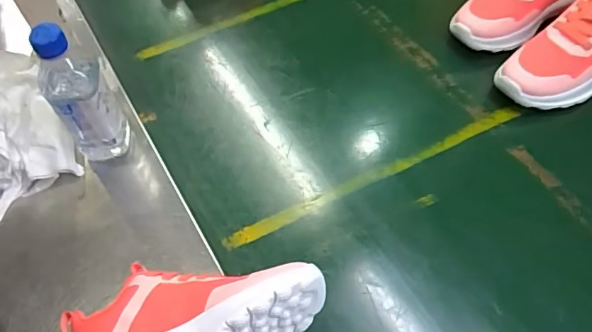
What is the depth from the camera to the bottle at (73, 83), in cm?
52.8
